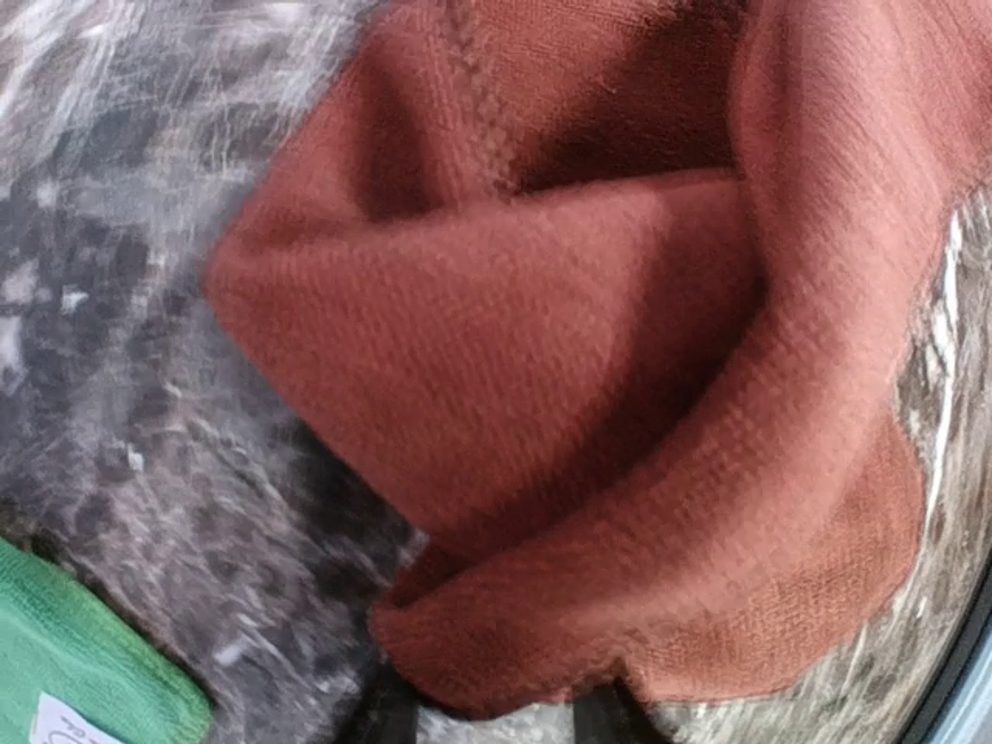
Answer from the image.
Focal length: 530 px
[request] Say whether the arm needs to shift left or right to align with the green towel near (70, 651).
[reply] Left
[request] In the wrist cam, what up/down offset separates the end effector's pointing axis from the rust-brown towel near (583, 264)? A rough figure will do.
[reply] 0.07 m up
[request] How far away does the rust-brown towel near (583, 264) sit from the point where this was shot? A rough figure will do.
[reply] 0.06 m
